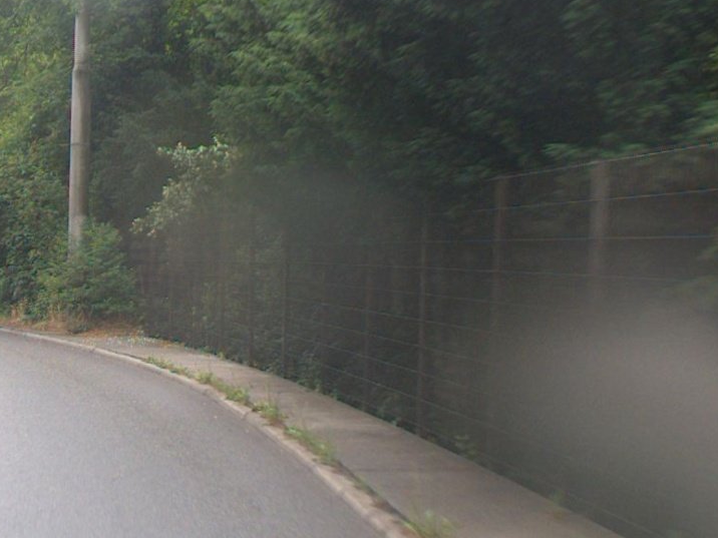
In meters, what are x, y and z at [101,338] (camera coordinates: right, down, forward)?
(-4.39, 1.13, 27.48)

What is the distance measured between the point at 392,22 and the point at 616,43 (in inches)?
71.1

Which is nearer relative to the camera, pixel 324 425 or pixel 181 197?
pixel 324 425

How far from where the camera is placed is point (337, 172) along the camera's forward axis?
15453 millimetres

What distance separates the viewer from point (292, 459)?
40.2 ft

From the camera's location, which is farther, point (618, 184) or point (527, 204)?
point (527, 204)

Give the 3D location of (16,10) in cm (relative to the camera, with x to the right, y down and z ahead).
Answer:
(-814, -590, 3798)

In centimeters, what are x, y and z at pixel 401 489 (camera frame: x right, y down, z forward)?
(25, 126, 985)

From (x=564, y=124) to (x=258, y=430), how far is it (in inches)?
174

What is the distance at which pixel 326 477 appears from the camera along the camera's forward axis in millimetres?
11364

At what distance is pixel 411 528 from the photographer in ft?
29.3

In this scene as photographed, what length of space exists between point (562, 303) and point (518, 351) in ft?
3.97

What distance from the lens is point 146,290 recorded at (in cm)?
2929

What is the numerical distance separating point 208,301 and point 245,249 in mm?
2634

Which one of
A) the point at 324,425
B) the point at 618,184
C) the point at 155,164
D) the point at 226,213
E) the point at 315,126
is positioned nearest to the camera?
the point at 618,184

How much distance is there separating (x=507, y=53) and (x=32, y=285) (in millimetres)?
24216

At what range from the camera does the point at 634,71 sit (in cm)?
1021

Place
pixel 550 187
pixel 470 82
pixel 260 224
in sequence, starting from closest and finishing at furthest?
1. pixel 550 187
2. pixel 470 82
3. pixel 260 224

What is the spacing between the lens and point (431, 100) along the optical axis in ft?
41.2

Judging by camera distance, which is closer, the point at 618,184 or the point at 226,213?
the point at 618,184

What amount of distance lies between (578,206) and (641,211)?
1.34 ft

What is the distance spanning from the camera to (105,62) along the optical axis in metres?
32.3

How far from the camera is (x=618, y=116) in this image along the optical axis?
9.80m
